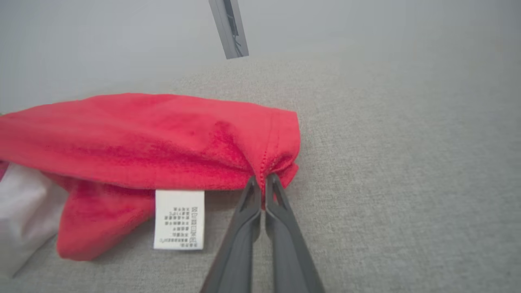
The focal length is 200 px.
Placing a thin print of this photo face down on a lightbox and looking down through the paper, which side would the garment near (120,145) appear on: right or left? Right.
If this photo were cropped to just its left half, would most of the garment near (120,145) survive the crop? Yes.
